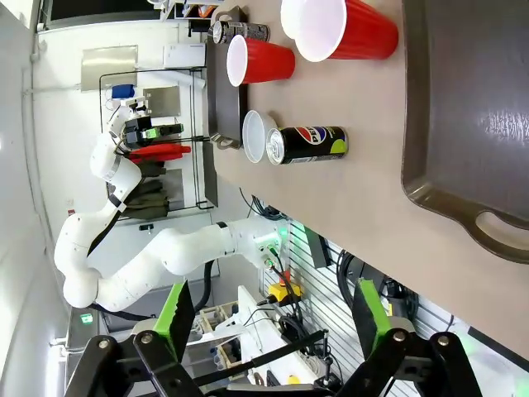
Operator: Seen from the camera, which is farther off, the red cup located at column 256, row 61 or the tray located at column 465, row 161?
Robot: the red cup
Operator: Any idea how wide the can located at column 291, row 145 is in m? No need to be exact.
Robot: 0.05 m
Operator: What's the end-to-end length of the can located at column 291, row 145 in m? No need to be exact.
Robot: 0.12 m
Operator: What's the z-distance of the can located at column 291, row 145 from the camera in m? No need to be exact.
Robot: 0.40 m
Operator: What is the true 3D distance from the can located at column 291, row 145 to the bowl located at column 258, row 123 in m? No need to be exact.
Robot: 0.24 m
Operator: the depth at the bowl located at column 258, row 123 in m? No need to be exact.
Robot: 0.61 m
